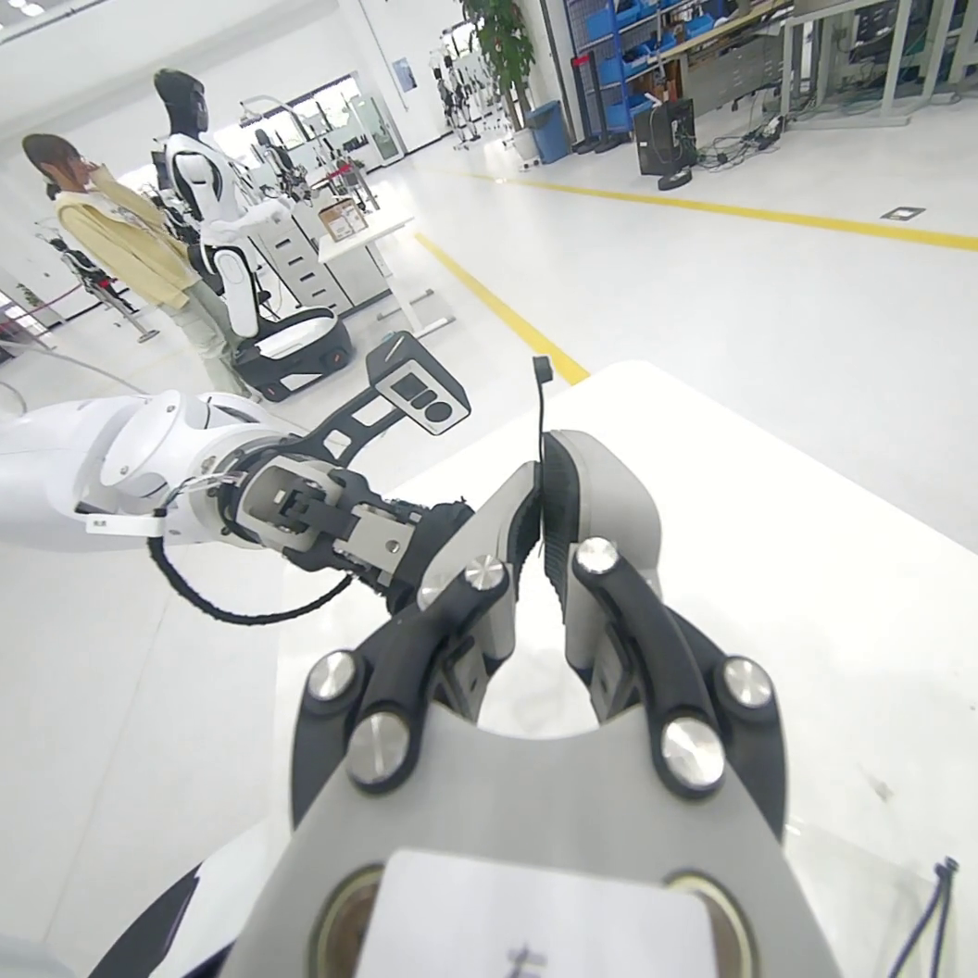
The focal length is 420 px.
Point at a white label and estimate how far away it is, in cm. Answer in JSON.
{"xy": [448, 915], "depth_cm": 4.4}
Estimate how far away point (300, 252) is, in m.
2.712
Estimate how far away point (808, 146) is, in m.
2.678
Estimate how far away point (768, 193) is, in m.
2.425
